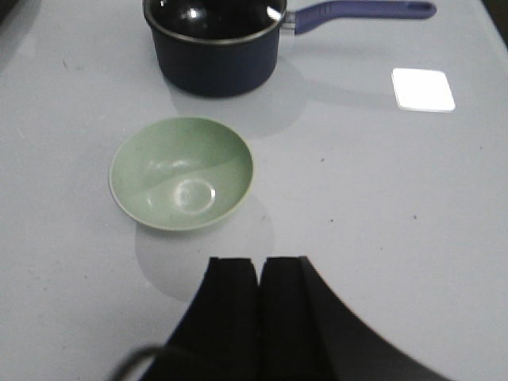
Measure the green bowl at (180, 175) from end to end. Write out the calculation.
Physical size ≈ 13.5 cm
Opposite edges: (109, 174), (252, 174)
Size in pixels = 252 − 109 = 143 px
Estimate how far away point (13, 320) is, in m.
0.340
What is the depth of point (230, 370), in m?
0.070
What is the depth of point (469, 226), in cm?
41.2
